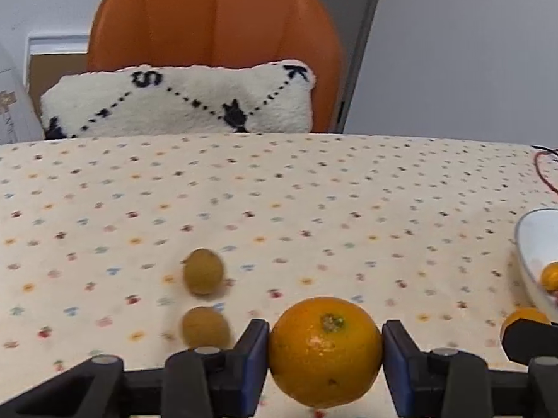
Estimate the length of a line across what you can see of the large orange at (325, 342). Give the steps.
Real size ~ 3.4 cm
Edge pixels: (325, 297), (325, 407)
Size in the image = 407 - 297 = 110 px
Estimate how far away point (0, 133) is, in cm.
122.9
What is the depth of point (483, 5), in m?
1.37
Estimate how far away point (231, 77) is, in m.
0.77
